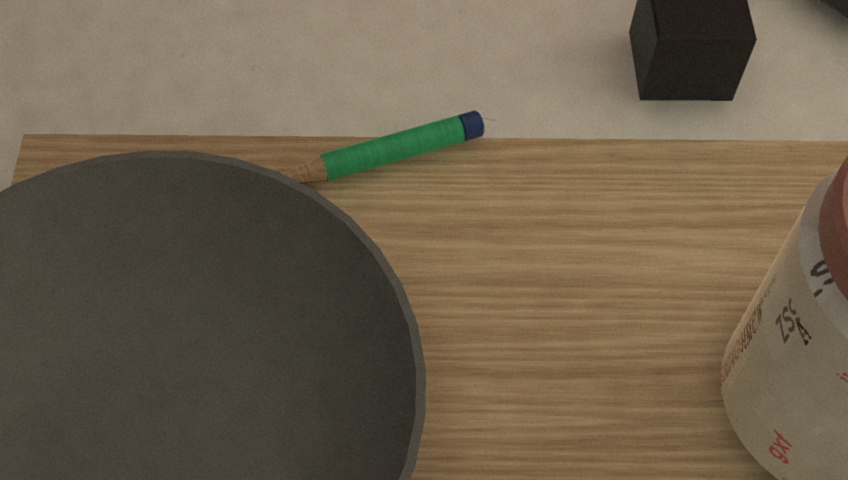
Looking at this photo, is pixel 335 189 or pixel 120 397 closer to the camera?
pixel 120 397

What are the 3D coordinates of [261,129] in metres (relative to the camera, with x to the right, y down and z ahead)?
(-0.065, -0.044, 0.430)

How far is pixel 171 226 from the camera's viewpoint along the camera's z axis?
1.244 feet

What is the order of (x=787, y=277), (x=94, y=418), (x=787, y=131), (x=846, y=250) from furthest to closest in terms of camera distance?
(x=787, y=131) > (x=94, y=418) > (x=787, y=277) > (x=846, y=250)

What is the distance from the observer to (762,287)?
0.33 metres

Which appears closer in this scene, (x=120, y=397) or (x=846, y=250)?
(x=846, y=250)

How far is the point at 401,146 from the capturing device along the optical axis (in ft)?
1.36

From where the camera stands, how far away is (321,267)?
0.37 m

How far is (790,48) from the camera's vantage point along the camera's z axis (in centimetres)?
45.8

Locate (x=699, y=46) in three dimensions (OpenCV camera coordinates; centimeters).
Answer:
(10.6, -7.5, 41.3)

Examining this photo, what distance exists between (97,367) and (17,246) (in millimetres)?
50

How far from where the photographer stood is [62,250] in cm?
37.3

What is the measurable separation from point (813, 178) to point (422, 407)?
0.20 m

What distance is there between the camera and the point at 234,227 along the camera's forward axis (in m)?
0.38

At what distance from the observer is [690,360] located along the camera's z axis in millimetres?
376

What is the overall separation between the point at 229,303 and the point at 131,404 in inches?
1.89

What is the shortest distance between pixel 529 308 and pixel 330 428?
0.283ft

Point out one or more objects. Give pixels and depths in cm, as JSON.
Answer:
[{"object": "pen", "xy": [390, 148], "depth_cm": 41.2}]
